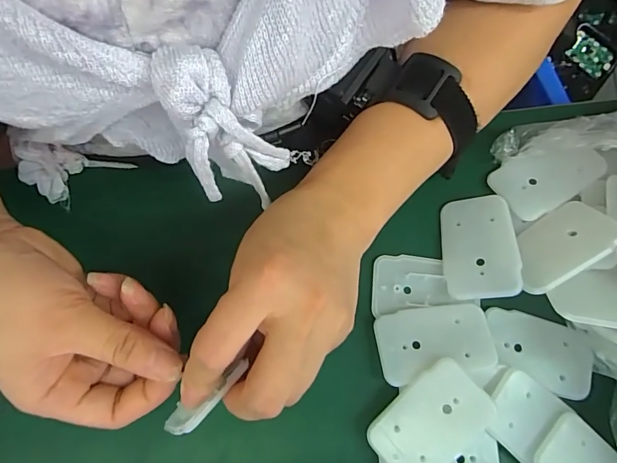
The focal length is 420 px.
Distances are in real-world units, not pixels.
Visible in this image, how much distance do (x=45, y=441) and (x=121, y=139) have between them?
187 mm

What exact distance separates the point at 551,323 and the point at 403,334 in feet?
0.303

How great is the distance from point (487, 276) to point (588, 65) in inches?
15.89

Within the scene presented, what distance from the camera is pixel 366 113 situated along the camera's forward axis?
0.243m

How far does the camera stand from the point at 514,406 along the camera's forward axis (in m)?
0.243

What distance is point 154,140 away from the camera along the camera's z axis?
0.217 m

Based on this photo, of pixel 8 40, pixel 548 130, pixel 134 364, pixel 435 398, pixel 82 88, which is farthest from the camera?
pixel 548 130

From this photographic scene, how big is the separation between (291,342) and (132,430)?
0.150m

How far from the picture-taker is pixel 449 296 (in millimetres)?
272

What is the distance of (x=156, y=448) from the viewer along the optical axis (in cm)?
24.9

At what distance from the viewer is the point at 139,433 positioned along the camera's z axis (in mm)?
251

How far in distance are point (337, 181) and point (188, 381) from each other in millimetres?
122

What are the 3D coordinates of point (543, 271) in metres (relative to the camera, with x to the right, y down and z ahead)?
(0.143, 0.025, 0.259)

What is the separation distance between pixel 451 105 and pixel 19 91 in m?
0.208

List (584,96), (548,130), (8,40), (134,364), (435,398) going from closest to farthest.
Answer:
(8,40) → (134,364) → (435,398) → (548,130) → (584,96)

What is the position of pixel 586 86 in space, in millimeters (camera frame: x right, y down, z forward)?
(333, -172, 517)

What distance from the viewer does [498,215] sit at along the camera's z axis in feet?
0.911

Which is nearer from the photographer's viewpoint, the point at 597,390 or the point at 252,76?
the point at 252,76

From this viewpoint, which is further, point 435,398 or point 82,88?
point 435,398

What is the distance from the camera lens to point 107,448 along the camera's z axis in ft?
0.803

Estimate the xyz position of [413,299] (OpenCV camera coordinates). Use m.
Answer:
(0.069, 0.044, 0.275)

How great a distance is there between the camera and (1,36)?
0.467 feet

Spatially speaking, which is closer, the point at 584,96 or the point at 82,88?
the point at 82,88
